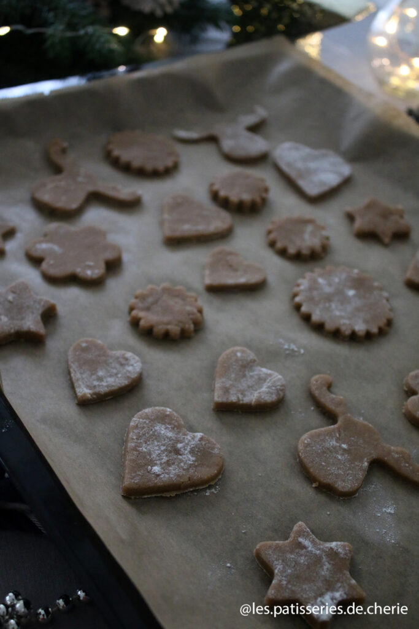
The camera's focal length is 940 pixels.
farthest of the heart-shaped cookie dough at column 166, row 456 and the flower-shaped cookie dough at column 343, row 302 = The flower-shaped cookie dough
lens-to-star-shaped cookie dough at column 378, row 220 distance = 618 mm
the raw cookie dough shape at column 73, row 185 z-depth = 613 mm
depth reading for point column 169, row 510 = 464 mm
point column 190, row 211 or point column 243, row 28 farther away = Point column 243, row 28
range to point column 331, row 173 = 652 mm
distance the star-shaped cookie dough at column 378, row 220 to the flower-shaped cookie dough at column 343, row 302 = 80 mm
